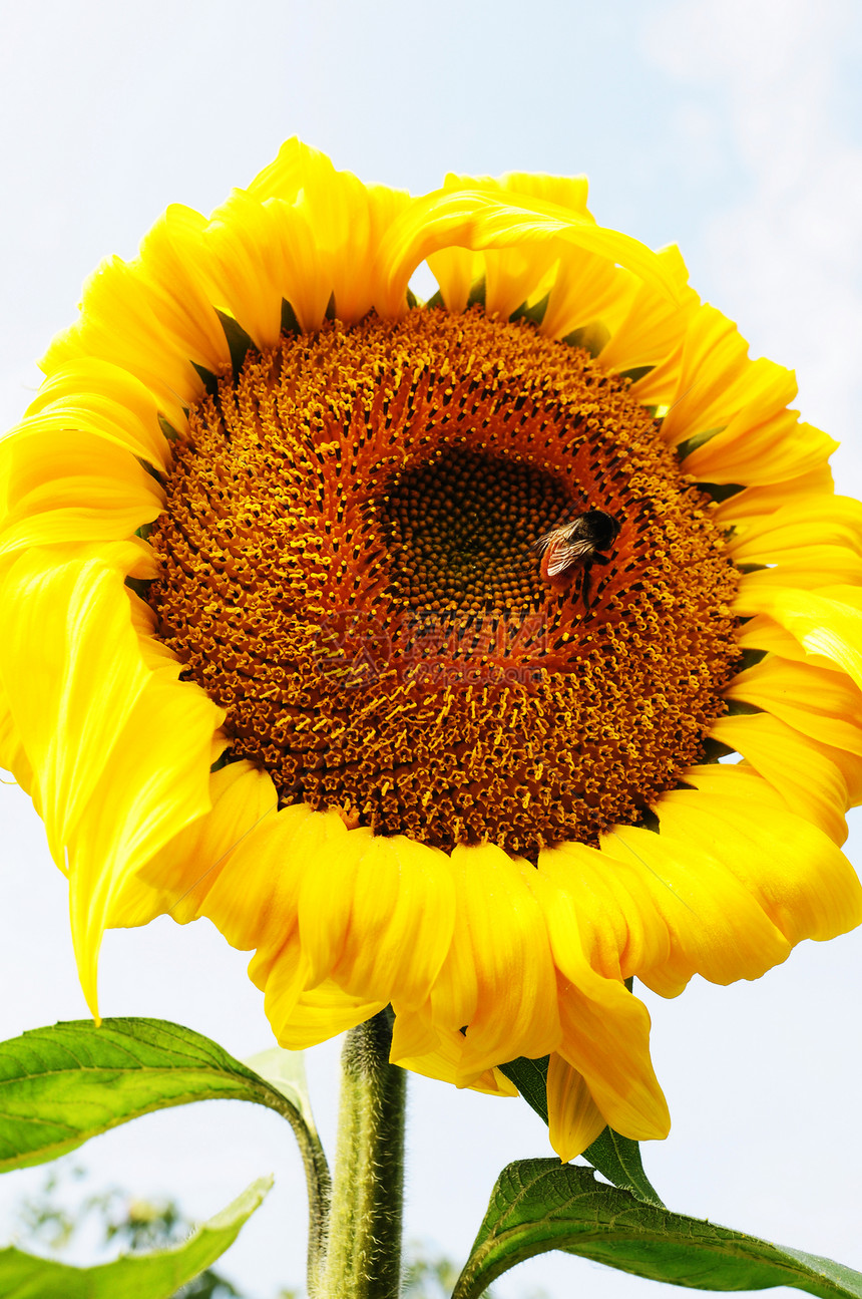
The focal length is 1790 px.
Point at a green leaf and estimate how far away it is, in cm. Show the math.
Location: (606, 1142)
Opposite edges: (510, 1061), (661, 1202)
Apparent span = √((661 − 510)² + (1202 − 1061)²) = 207 px
Physical span ≈ 4.0 cm
Depth = focal length × physical span ÷ apparent span = 1790 × 4.0 ÷ 207 = 34.6 cm
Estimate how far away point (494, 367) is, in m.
0.391
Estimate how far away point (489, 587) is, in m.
0.374
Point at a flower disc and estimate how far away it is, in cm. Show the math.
Location: (445, 580)
Opposite edges: (191, 423), (700, 740)
Apparent span = √((700 − 191)² + (740 − 423)²) = 600 px
Physical span ≈ 12.3 cm
Depth = focal length × physical span ÷ apparent span = 1790 × 12.3 ÷ 600 = 36.7 cm
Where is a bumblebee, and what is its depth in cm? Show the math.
Location: (576, 550)
Opposite edges: (548, 585), (607, 514)
Apparent span = √((607 − 548)² + (585 − 514)²) = 92 px
Physical span ≈ 1.9 cm
Depth = focal length × physical span ÷ apparent span = 1790 × 1.9 ÷ 92 = 37.0 cm
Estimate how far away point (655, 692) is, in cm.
37.2
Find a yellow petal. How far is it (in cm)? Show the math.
Location: (495, 234)
Opposite edges: (381, 242), (642, 245)
Apparent span = √((642 − 381)² + (245 − 242)²) = 261 px
Physical span ≈ 5.5 cm
Depth = focal length × physical span ÷ apparent span = 1790 × 5.5 ÷ 261 = 37.7 cm
